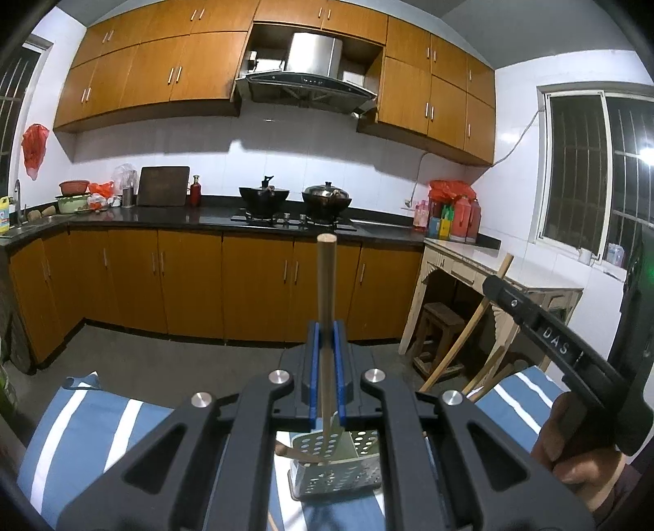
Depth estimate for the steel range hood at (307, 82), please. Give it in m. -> 1.149 m
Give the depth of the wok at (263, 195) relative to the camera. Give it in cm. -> 135.4 cm
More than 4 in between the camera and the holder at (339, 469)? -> Yes
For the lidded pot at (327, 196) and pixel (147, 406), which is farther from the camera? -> The lidded pot at (327, 196)
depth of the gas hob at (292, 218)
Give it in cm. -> 147.4 cm
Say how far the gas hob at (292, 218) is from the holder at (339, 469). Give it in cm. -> 139.2 cm
